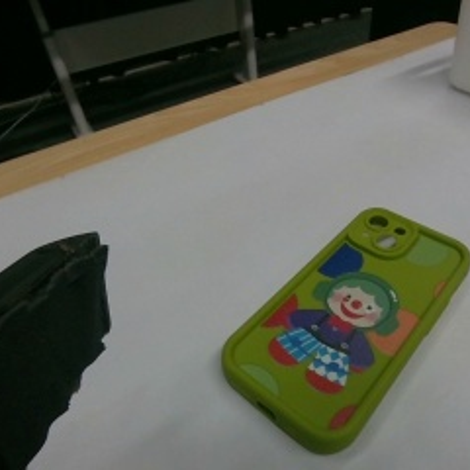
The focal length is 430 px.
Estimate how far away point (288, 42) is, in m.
2.35
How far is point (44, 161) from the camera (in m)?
0.40
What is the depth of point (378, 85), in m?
0.45
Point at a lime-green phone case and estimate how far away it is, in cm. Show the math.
Pixel: (318, 353)
Edge pixels: (289, 281), (406, 360)
Span in pixels = √((406 − 289)² + (360 − 281)²) = 141 px
True span ≈ 7.3 cm
Depth = focal length × true span ÷ span in pixels = 430 × 7.3 ÷ 141 = 22.3 cm
